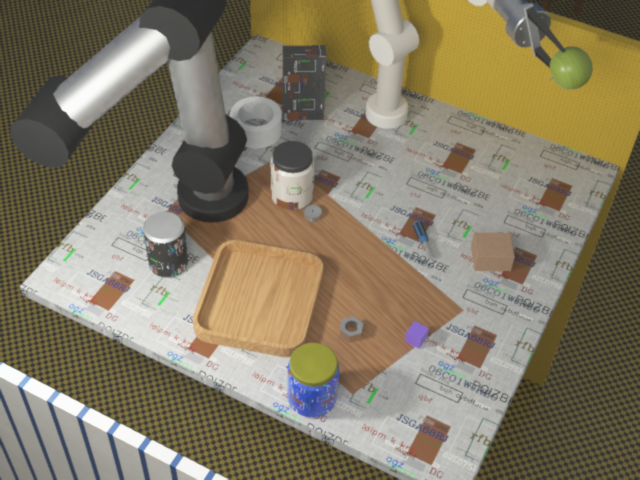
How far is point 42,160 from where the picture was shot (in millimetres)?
1686

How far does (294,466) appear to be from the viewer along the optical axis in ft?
8.311

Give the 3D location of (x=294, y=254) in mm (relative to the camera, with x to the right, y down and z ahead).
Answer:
(-48, 27, 1853)

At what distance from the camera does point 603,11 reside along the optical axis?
3823 mm

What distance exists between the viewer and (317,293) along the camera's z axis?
5.931 ft

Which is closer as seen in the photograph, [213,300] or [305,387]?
[305,387]

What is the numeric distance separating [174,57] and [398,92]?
0.590m

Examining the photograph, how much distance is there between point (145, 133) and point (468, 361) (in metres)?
1.873

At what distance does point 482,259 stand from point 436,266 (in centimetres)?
8.9

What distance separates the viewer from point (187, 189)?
1941 millimetres

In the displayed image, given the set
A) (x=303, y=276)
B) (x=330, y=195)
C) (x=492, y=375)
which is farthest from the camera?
(x=330, y=195)

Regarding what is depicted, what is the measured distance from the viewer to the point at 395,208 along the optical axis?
1.972m

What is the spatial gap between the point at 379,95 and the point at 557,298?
575mm

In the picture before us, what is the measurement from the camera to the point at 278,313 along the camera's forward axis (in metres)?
1.792

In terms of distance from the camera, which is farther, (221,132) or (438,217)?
(438,217)

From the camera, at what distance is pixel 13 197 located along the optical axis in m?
3.107

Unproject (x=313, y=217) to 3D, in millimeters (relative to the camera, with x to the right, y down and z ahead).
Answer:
(-13, -44, 1931)
